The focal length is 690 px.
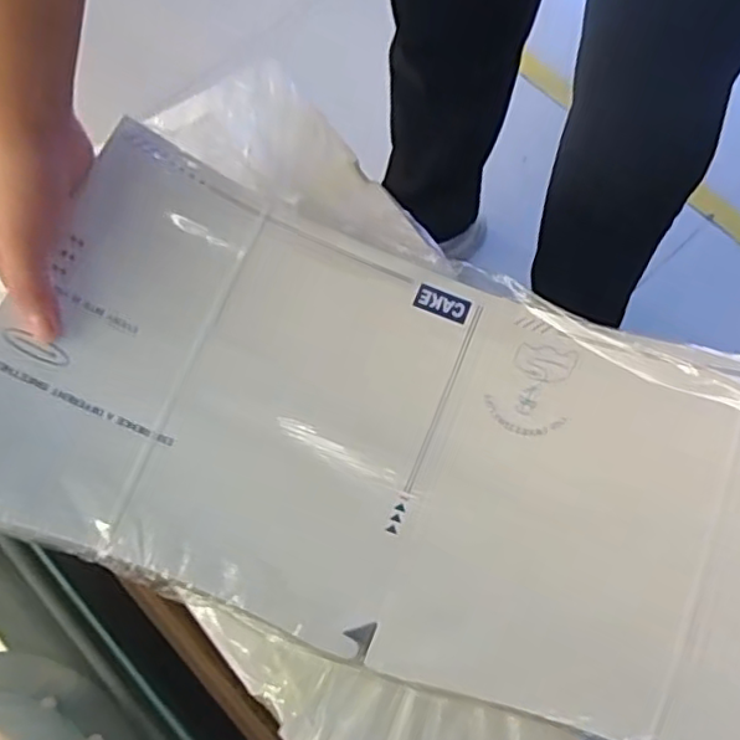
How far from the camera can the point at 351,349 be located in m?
0.477

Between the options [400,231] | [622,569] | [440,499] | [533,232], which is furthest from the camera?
[533,232]

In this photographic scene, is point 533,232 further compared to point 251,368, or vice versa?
point 533,232

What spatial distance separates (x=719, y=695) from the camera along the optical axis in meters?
0.330

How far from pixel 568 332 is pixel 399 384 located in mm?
119

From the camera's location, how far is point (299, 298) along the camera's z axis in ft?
1.598

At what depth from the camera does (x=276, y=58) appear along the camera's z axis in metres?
1.597

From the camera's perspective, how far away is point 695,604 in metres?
0.362

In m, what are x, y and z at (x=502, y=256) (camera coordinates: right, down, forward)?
(0.237, -0.194, 1.245)

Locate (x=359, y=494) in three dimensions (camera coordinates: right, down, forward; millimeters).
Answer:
(-5, 79, 431)

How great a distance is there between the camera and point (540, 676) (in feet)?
1.212

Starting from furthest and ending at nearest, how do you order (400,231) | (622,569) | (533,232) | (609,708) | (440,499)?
(533,232) → (400,231) → (440,499) → (622,569) → (609,708)

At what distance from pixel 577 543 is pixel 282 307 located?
246 mm

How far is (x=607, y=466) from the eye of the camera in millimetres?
423

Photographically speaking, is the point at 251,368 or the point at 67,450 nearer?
the point at 67,450

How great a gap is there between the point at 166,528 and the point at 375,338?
179 millimetres

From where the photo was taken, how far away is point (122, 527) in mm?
411

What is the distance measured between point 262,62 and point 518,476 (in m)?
1.386

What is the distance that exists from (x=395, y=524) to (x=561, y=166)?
52.5 centimetres

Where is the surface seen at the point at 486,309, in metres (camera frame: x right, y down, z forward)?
(0.082, -0.040, 0.485)

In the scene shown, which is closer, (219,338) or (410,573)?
(410,573)

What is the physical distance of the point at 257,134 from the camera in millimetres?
614

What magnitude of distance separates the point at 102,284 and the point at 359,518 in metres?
0.210
